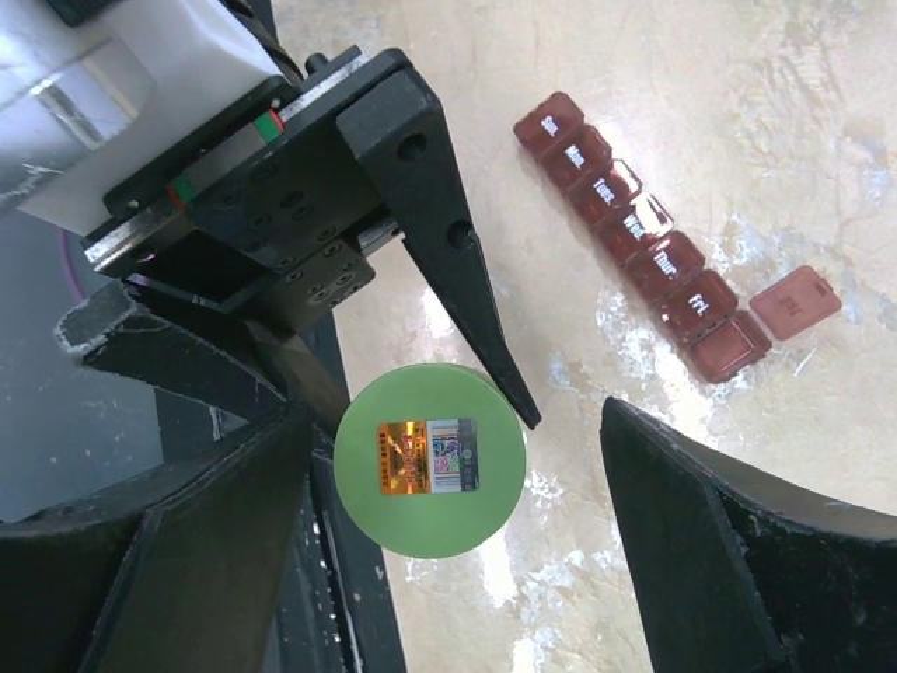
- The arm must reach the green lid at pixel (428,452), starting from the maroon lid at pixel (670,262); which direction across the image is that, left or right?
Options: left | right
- left
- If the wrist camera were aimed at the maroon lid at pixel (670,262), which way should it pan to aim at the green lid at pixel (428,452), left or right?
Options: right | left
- left
